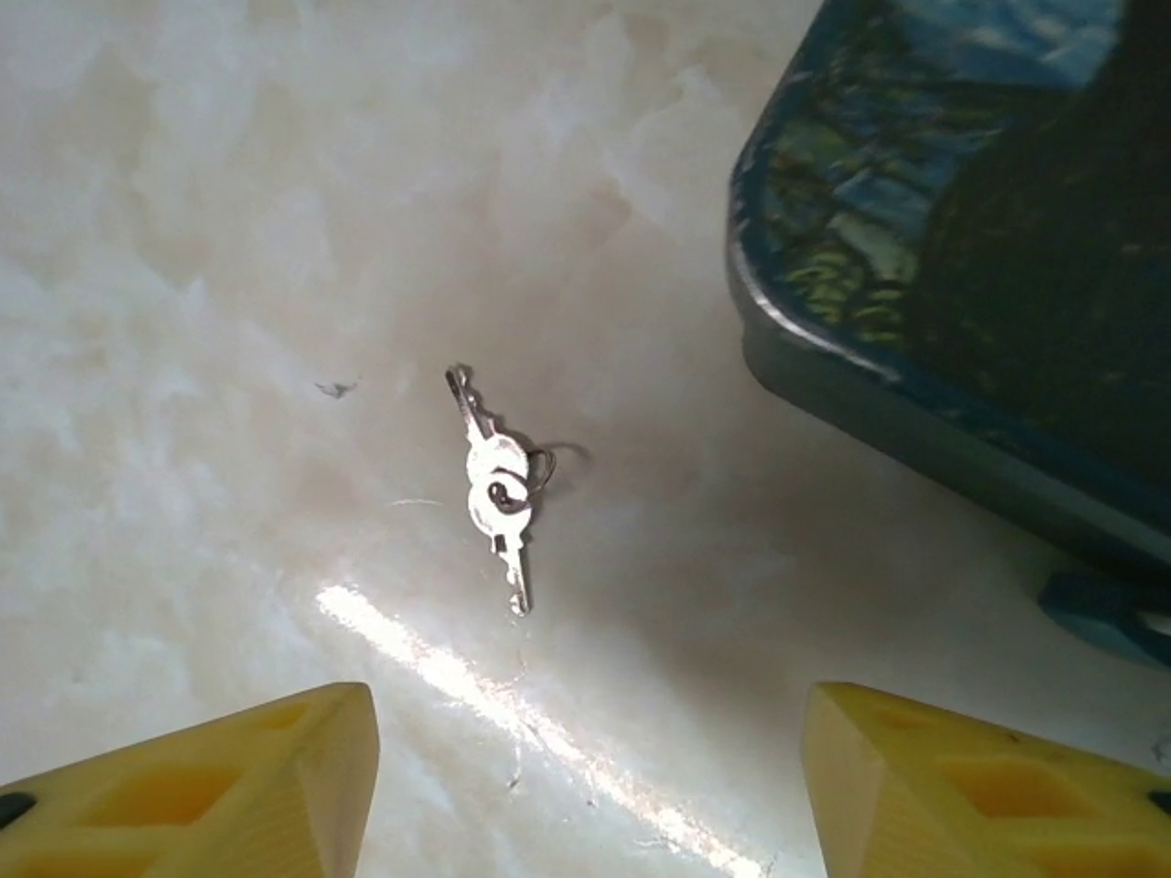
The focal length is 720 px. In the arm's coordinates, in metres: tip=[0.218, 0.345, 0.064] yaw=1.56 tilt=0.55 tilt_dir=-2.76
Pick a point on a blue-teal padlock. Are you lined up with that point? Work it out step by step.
Blue-teal padlock: pixel (1104, 613)
Spot straight below the gripper: (649, 635)
Gap right in the image ≈ 0.074 m
Gap up in the image ≈ 0.011 m
Image right, in the arm's axes = (cos(yaw), sin(yaw)) = (cos(1.56), sin(1.56)) = (0.011, 1.000)
Image up, in the arm's axes = (-sin(yaw), cos(yaw)) = (-1.000, 0.011)
Move = gap right × image right + gap up × image up = 0.074 × (0.011, 1.000) + 0.011 × (-1.000, 0.011) = (-0.010, 0.074) m
Target = tip + move = (0.218, 0.345) + (-0.010, 0.074) = (0.208, 0.419) m
Distance to move = √((-0.010)² + 0.074²) = 0.075 m
Lined up (within 0.02 m)? 0.075 ≥ 0.02, so no
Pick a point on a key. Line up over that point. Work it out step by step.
Key: pixel (494, 485)
Spot straight below the gripper: (649, 635)
Gap right in the image ≈ -0.032 m
Gap up in the image ≈ 0.031 m
Image right, in the arm's axes = (cos(yaw), sin(yaw)) = (cos(1.56), sin(1.56)) = (0.011, 1.000)
Image up, in the arm's axes = (-sin(yaw), cos(yaw)) = (-1.000, 0.011)
Move = gap right × image right + gap up × image up = -0.032 × (0.011, 1.000) + 0.031 × (-1.000, 0.011) = (-0.031, -0.032) m
Target = tip + move = (0.218, 0.345) + (-0.031, -0.032) = (0.187, 0.313) m
Distance to move = √((-0.031)² + (-0.032)²) = 0.045 m
Lined up before the move (within 0.02 m)? 0.045 ≥ 0.02, so no
